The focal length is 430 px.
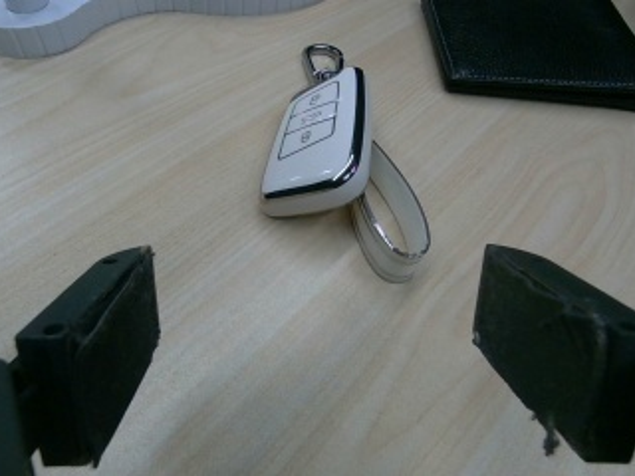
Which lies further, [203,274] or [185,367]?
[203,274]

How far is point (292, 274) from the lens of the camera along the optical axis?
0.503 ft

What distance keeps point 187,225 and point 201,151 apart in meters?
0.040

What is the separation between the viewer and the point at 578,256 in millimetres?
179

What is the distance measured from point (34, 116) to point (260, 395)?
15.6cm

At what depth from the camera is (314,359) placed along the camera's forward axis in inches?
5.35

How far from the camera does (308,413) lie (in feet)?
0.412

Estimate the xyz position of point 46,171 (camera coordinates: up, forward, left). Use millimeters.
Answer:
(26, 162, 107)

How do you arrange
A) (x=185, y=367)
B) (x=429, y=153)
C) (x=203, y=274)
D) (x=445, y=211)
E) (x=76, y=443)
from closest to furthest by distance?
1. (x=76, y=443)
2. (x=185, y=367)
3. (x=203, y=274)
4. (x=445, y=211)
5. (x=429, y=153)

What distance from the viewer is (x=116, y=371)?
0.074m

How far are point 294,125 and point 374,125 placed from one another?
2.12 inches

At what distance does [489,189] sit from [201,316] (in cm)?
13.5

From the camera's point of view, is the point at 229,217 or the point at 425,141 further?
the point at 425,141

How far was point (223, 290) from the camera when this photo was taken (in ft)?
0.475

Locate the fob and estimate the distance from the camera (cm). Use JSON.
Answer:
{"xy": [318, 139], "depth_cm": 16.0}

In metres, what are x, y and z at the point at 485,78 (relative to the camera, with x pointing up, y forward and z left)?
(0.082, 0.228, -0.086)

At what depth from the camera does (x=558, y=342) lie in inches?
2.86

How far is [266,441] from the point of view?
0.391 ft
